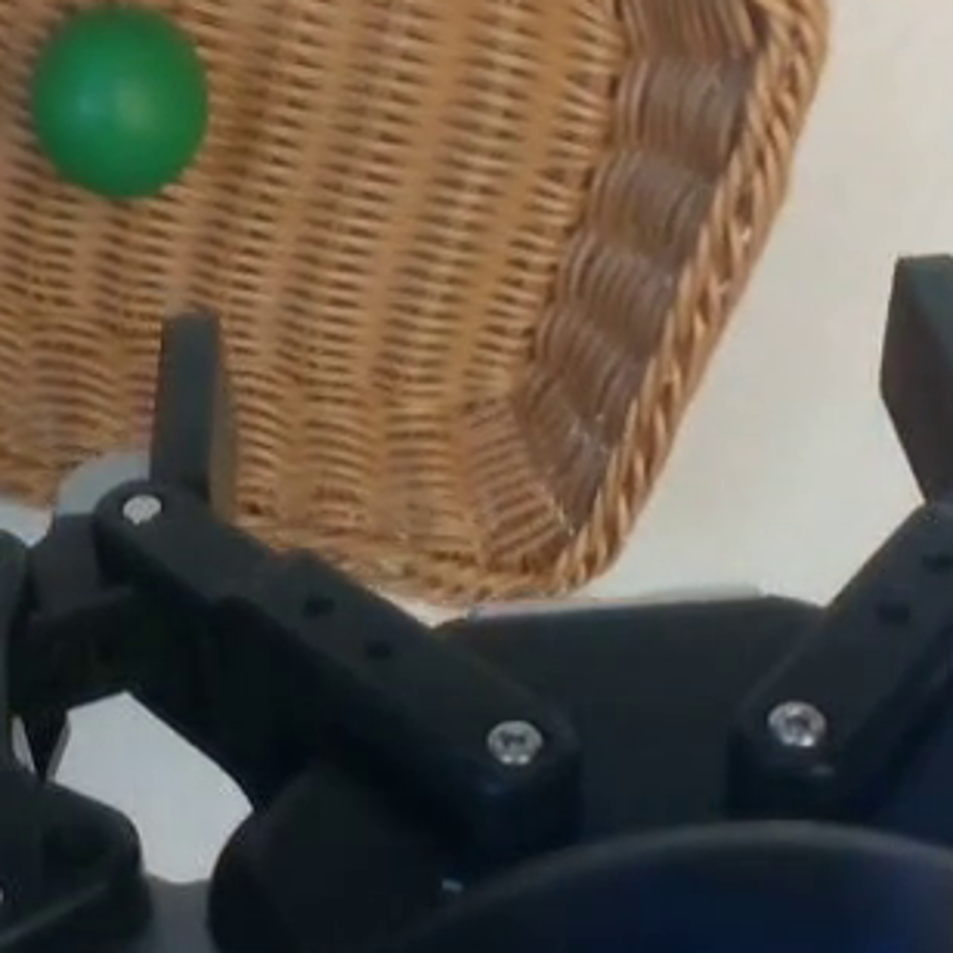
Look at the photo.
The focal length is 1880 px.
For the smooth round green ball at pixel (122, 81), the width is 4.2 centimetres.
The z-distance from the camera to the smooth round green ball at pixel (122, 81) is 44.2 centimetres.
